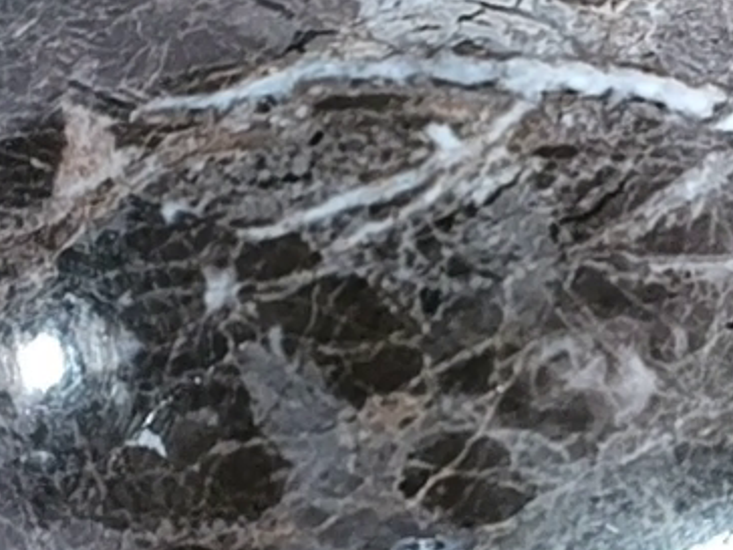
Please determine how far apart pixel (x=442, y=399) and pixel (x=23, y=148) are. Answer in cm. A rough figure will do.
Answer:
approximately 8 centimetres
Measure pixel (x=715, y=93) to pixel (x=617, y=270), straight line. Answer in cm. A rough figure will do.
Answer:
approximately 4 centimetres
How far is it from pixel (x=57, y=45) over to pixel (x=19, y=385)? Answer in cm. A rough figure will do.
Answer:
approximately 5 centimetres
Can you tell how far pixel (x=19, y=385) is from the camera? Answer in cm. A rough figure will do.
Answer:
approximately 10 centimetres
